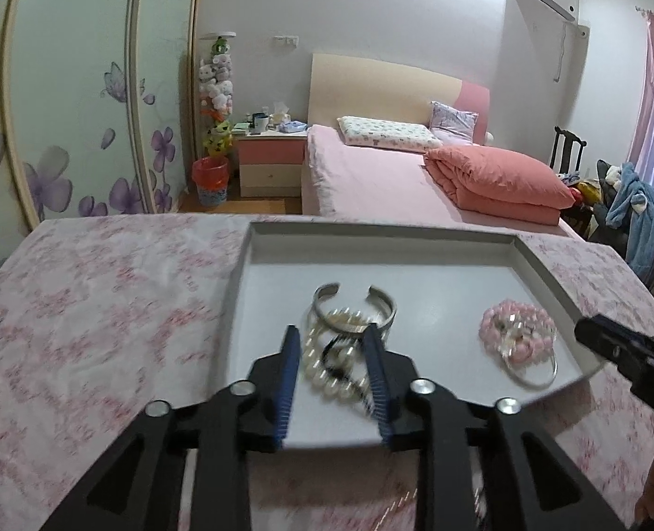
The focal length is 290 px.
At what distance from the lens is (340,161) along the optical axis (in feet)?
4.623

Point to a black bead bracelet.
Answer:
[334,369]

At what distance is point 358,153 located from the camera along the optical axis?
60.49 inches

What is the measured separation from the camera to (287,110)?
186.1 cm

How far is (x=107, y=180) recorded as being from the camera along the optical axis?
0.935m

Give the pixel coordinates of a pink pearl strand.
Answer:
[394, 523]

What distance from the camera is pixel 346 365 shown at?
192 millimetres

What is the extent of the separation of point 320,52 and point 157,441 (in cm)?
221.5

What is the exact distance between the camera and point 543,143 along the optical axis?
2.136 m

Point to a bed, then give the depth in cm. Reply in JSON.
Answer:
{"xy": [427, 182], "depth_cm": 133.0}

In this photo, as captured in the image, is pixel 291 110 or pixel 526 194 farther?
pixel 291 110

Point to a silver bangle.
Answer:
(555, 370)

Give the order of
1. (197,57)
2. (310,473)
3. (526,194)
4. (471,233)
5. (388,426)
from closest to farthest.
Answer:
(388,426) < (310,473) < (471,233) < (526,194) < (197,57)

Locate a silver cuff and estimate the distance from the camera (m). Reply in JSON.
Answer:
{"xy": [355, 305], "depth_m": 0.243}

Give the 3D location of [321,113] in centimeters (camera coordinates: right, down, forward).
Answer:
(-4.1, -108.3, 186.3)

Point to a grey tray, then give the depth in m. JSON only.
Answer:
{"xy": [427, 242], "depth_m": 0.303}

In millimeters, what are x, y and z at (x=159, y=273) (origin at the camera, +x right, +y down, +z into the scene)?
(-165, 9, 251)

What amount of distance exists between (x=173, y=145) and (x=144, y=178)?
47.8cm

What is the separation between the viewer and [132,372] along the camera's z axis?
0.167 meters

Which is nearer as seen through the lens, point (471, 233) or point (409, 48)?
point (471, 233)

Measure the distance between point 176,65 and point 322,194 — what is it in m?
1.380

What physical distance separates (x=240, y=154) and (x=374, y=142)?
0.869 metres

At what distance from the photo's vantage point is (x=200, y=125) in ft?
5.816
